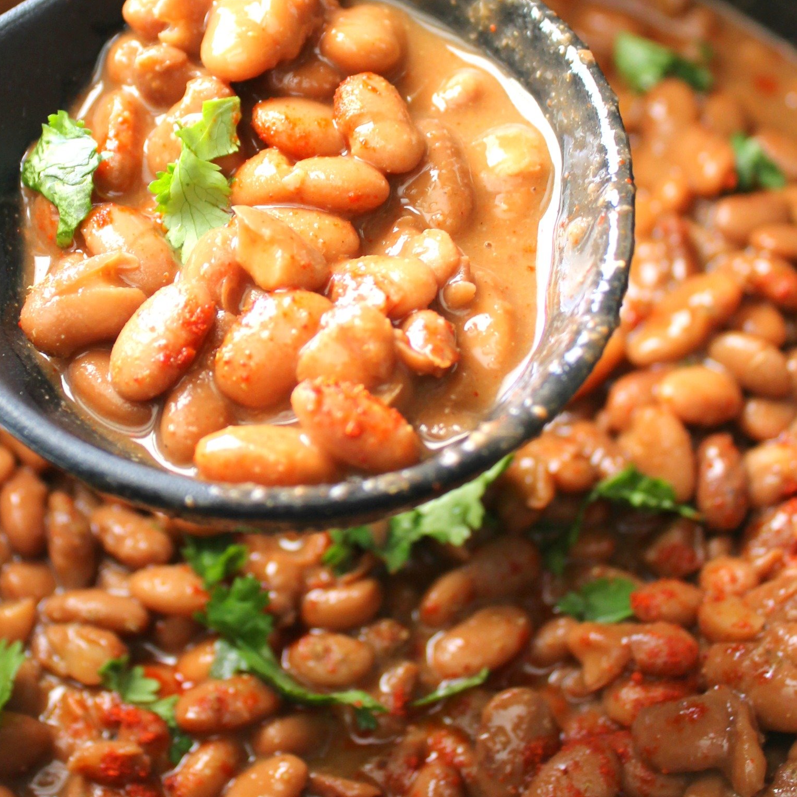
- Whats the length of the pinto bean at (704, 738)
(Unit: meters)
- That's around 0.015 m.
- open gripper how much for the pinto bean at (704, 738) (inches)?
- Probably around 0.4 in.
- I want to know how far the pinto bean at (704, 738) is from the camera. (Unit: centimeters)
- Depth: 26.8 cm.
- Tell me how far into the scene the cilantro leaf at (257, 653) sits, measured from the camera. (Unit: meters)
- Around 0.284 m.
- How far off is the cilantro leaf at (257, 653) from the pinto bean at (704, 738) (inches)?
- They're about 2.1 in apart.
